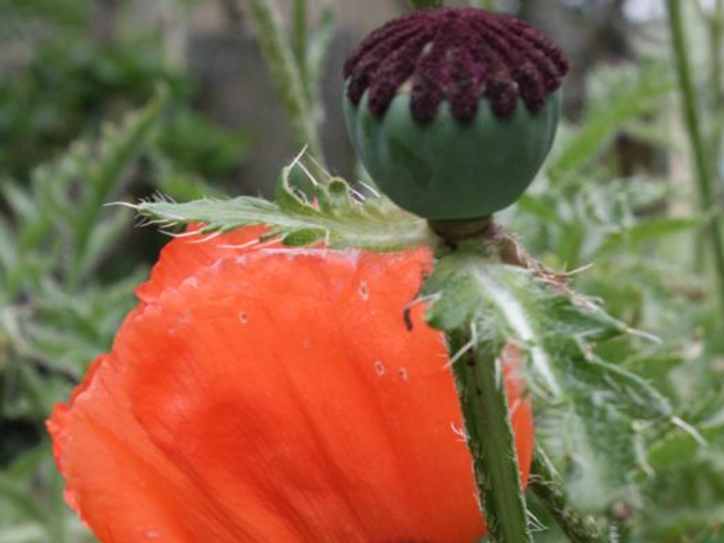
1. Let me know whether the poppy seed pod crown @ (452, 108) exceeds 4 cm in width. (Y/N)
N
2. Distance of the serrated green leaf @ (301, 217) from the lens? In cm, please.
Around 24.1 cm.
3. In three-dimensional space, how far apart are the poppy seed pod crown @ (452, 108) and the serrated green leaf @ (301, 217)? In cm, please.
Best guess: 2.9 cm.
